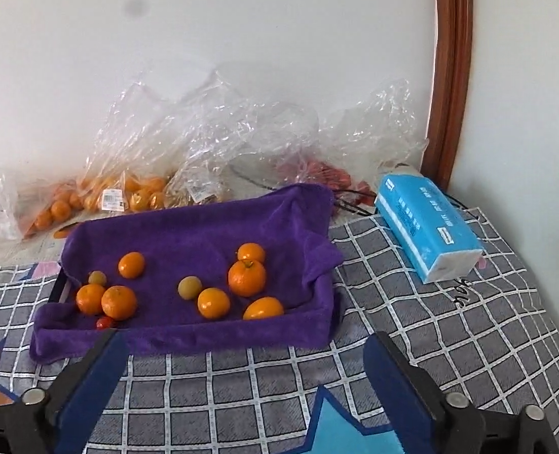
Using depth, how far is the spot at pixel (490,215) from the spot at pixel (227,77), in mm? Answer in a sentence.
The direct distance between the spot at pixel (490,215) and the spot at pixel (227,77) works out to 545 millimeters.
Distance of the spot at pixel (136,8) relative to the spot at pixel (320,404), in mm? Answer in a sentence.
The segment joining the spot at pixel (320,404) and the spot at pixel (136,8) has a length of 608 millimeters.
Please verify whether the lens is less than 700 millimeters from the spot at pixel (490,215).
yes
How far is it from the spot at pixel (275,254) over to the spot at pixel (107,192), in mm? Answer in a sentence.
Measured point to point, the spot at pixel (275,254) and the spot at pixel (107,192) are 314 millimeters apart.
How far from the camera would you say the spot at pixel (275,254) is, in mm? Answer in a sentence.
The spot at pixel (275,254) has a depth from the camera of 399 millimeters.
Distance of the spot at pixel (390,158) from the lens, in mm? Answer in a sentence.
The camera is separated from the spot at pixel (390,158) by 536 millimeters.
Which is farther from the spot the photo was taken from, the spot at pixel (320,404) or the spot at pixel (136,8)? Answer in a sentence.
Of the spot at pixel (320,404) and the spot at pixel (136,8), the one sitting further away is the spot at pixel (136,8).
What is the distance between the camera and the spot at pixel (227,77), in mm? Answer in a sentence.
The camera's distance to the spot at pixel (227,77) comes out to 490 millimeters.
